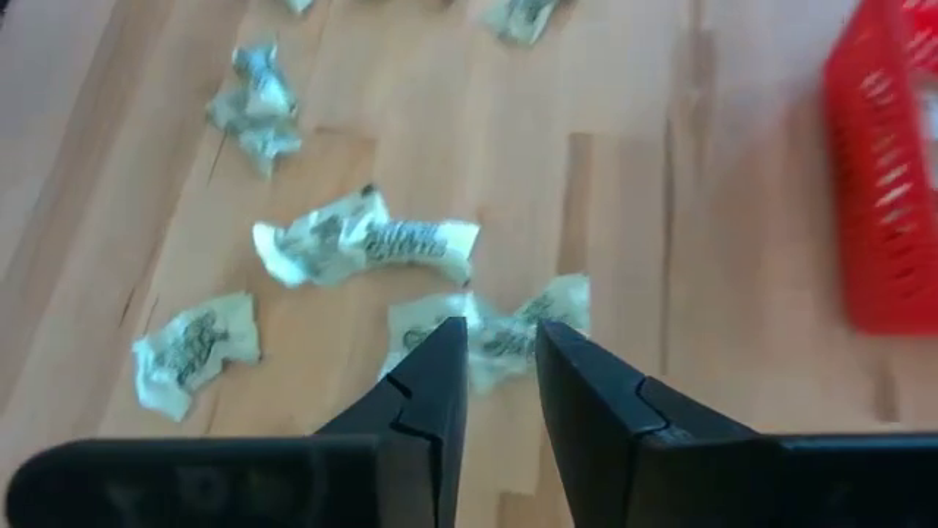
**Would it be wrong to say the gripper is to the right of the crinkled green-and-white wrapper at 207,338 in the wrist camera image?**
No

**Taking min over x of the image's centre point and the red basket at 887,44, which would be picked, the centre or the object?**
The centre

